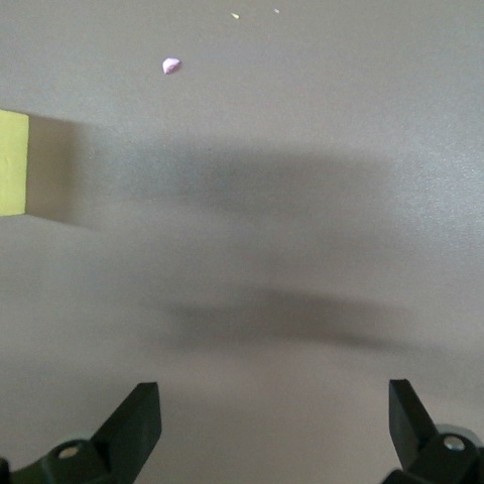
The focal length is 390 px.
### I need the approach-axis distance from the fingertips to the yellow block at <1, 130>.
7.9 cm.

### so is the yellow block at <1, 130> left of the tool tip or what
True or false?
True.

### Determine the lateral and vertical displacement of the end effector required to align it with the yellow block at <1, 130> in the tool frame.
Left by 16.5 cm, up by 11.8 cm.

